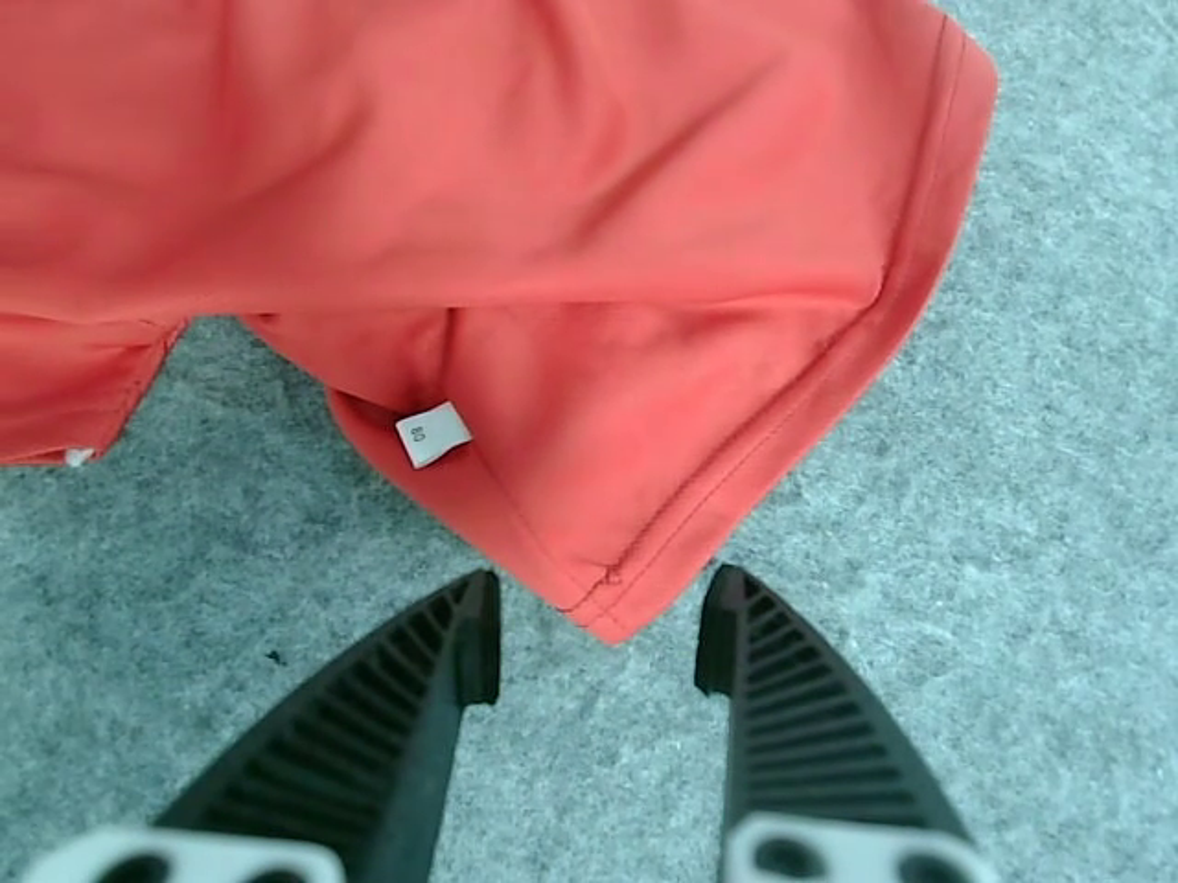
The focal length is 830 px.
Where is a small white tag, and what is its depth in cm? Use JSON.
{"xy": [433, 433], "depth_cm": 19.4}
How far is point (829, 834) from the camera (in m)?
0.07
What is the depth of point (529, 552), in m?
0.19
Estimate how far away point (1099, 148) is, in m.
0.28
